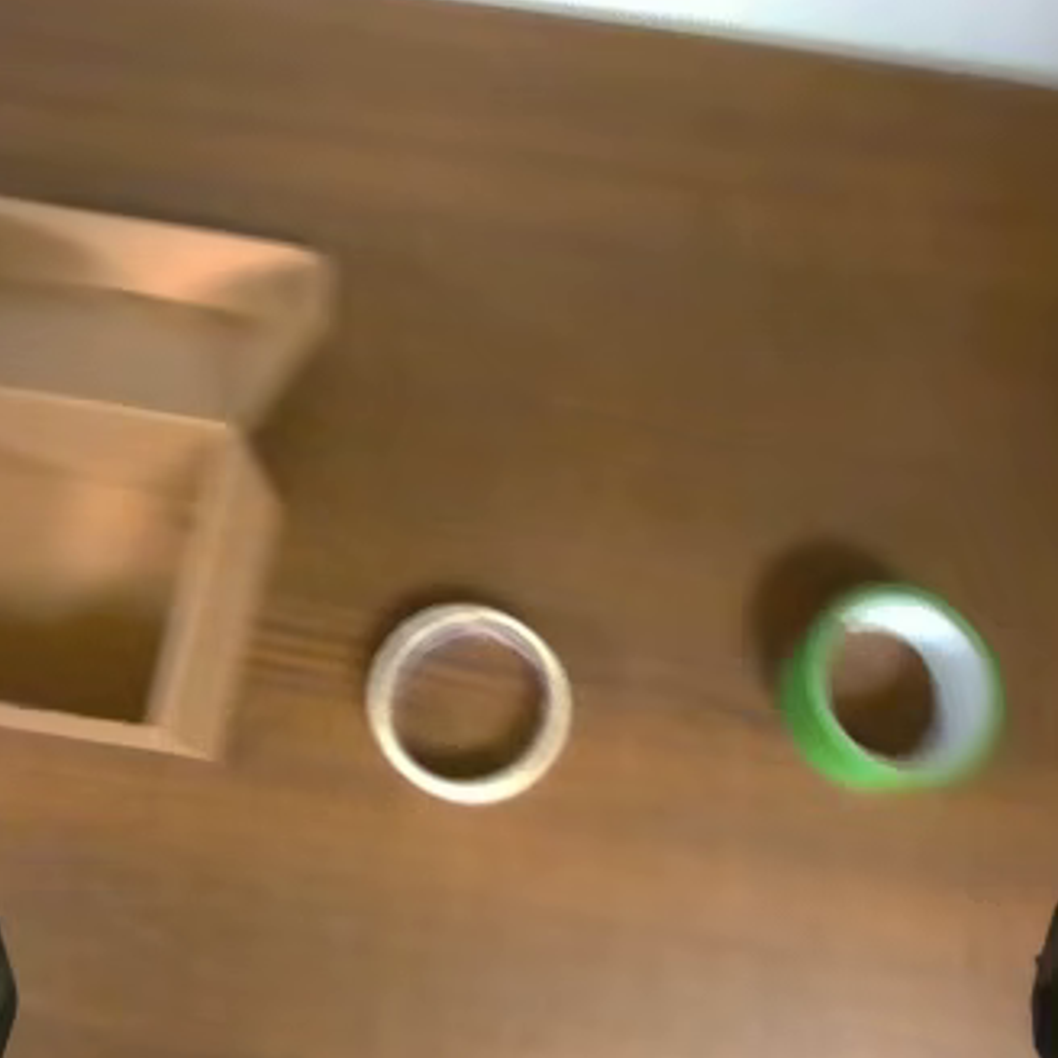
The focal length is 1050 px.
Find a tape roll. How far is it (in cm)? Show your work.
Pixel: (904, 614)
Edges: (891, 588), (891, 788)
Span in the image = 788 − 588 = 200 px
Physical span ≈ 9.3 cm
Depth = focal length × physical span / span in the image = 1050 × 9.3 / 200 = 48.8 cm
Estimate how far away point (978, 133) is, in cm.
63.4
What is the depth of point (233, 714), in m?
0.510
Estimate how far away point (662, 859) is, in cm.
50.3
